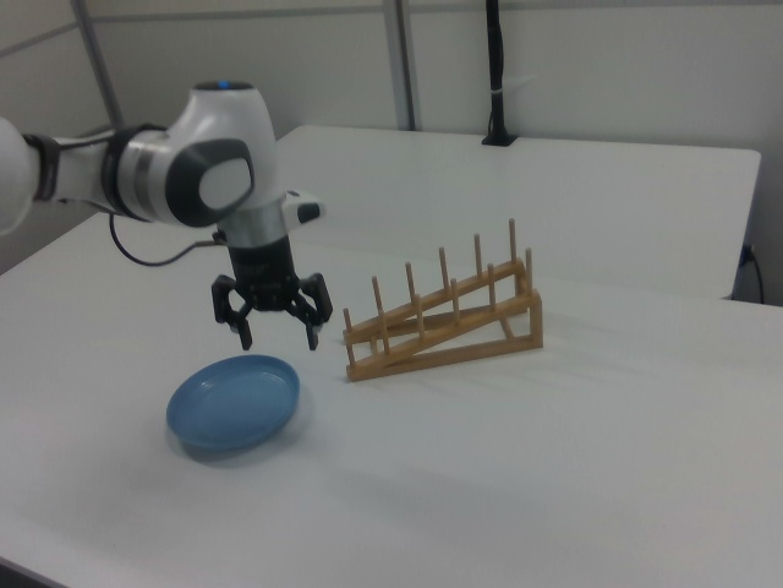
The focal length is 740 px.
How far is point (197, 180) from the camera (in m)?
0.744
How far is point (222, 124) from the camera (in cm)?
78.0
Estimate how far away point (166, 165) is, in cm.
73.8
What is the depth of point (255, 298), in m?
0.930
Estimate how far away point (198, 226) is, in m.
0.779
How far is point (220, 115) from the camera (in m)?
0.780
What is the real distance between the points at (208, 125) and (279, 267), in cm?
19.8
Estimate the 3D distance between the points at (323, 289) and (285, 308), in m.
0.053
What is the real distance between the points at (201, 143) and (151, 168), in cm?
5.6
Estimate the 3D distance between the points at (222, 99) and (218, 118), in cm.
2.0
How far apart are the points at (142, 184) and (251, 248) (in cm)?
17.4
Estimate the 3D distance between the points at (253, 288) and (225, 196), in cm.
18.4
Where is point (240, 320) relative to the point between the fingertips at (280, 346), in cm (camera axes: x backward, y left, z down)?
2.7, 4.8, -3.5
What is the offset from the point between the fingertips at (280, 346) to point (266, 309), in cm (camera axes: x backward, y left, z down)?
4.1, 1.3, -5.0
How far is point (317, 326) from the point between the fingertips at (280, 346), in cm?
6.6
